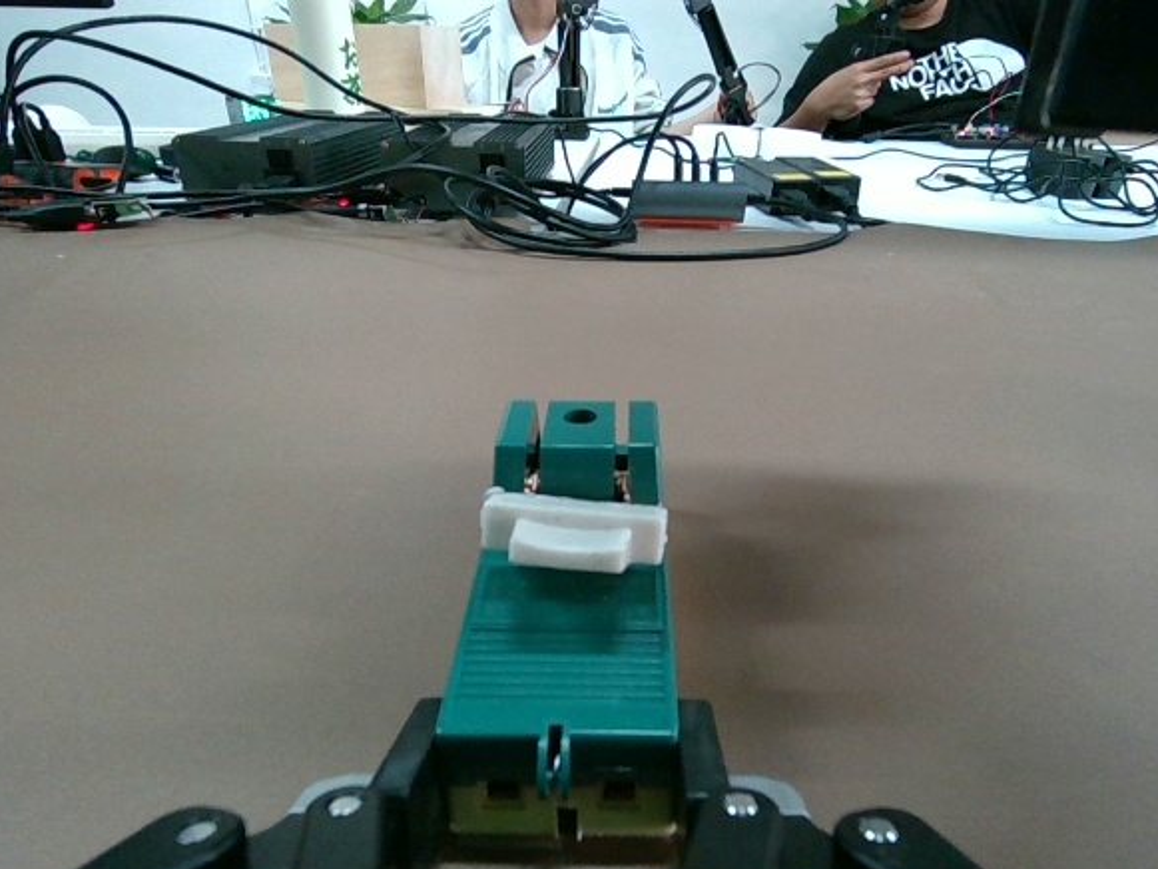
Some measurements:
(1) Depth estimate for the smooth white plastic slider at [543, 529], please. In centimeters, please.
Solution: It's about 15.4 cm away.
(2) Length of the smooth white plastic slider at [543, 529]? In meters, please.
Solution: I'd say 0.037 m.
